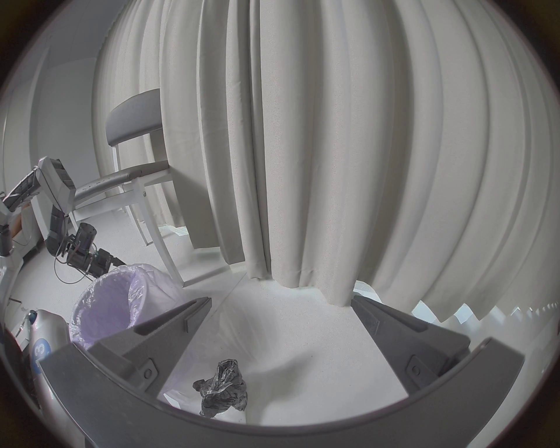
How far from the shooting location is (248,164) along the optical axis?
0.328m

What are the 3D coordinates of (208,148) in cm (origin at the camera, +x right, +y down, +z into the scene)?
(-20.0, -21.4, 37.4)

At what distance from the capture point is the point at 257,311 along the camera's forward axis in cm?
43.6

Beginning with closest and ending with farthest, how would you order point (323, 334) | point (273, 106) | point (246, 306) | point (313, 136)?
1. point (273, 106)
2. point (313, 136)
3. point (323, 334)
4. point (246, 306)

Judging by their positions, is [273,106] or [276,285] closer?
[273,106]

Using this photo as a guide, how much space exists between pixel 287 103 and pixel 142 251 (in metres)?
0.992

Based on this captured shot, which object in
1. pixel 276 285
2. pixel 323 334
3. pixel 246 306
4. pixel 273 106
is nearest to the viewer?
pixel 273 106

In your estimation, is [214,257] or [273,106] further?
[214,257]

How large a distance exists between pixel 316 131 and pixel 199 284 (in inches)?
24.81

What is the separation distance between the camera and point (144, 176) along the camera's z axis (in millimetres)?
332

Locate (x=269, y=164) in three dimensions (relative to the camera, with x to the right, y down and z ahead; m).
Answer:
(-0.023, -0.136, 0.326)

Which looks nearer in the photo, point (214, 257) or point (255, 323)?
point (255, 323)

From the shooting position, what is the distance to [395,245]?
0.333 metres

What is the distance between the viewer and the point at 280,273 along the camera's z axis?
46.6 centimetres

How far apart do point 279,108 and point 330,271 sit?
402 mm

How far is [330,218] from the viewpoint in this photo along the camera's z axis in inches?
13.24

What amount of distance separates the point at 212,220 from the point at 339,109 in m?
0.600

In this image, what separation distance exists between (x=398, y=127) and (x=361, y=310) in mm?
355

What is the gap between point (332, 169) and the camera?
289 millimetres

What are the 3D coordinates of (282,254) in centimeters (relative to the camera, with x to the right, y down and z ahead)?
(1.0, 8.4, 42.1)

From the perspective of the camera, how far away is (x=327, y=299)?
0.432m

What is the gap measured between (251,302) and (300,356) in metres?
0.231

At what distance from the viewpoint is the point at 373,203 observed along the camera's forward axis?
0.851ft
